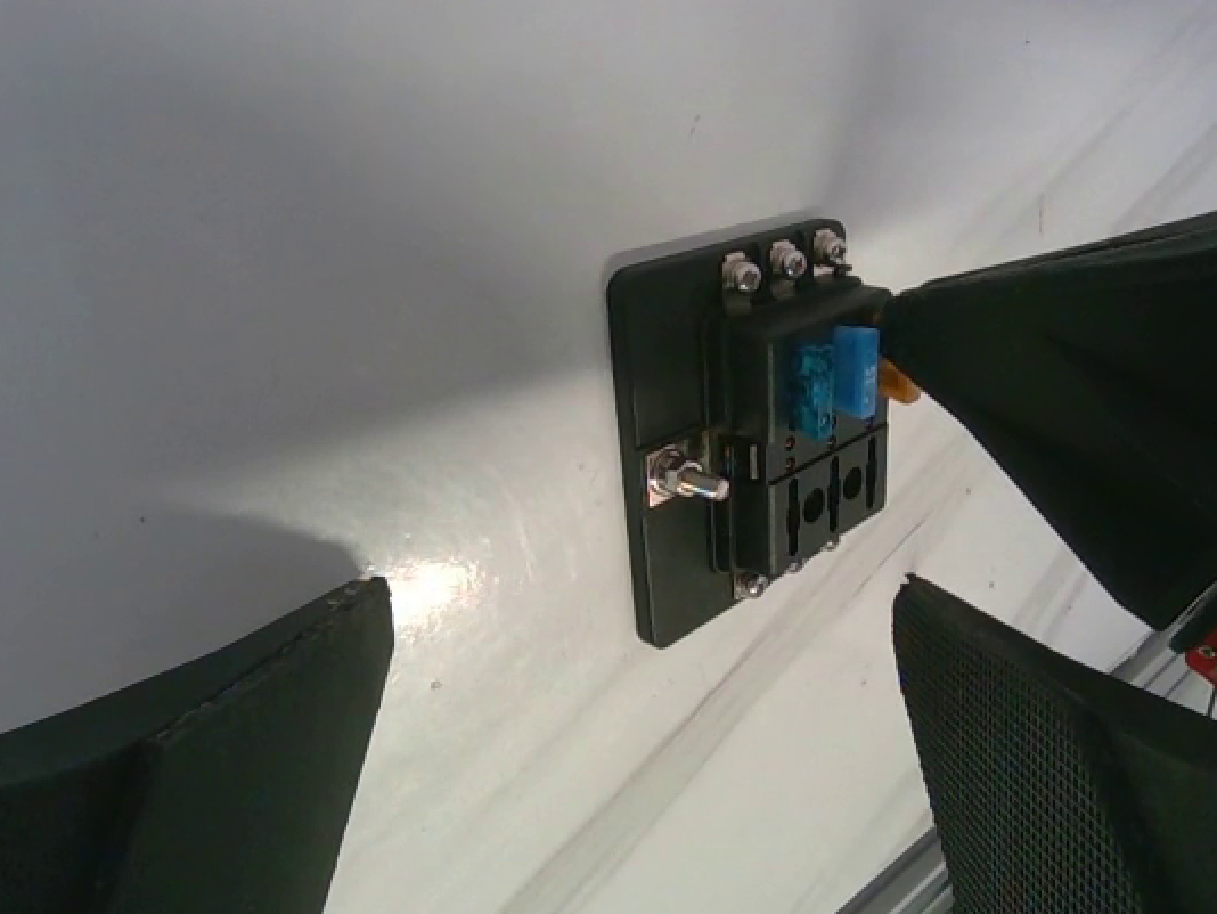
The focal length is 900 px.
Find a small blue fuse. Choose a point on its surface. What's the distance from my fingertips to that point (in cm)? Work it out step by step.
Where the fingertips would meet: pixel (602, 589), depth ≈ 15.0 cm
Small blue fuse: pixel (855, 343), depth ≈ 18.6 cm
Forward = object depth - fingertip depth = 18.6 - 15.0 = 3.6 cm
Right of the fingertips ≈ 5.1 cm
Down from the fingertips ≈ -4.7 cm
Distance = √(forward² + right² + down²) = √(3.6² + 5.1² + (-4.7)²) = 7.8 cm
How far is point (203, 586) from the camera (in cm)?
13.2
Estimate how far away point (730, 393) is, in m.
0.19
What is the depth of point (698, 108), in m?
0.17
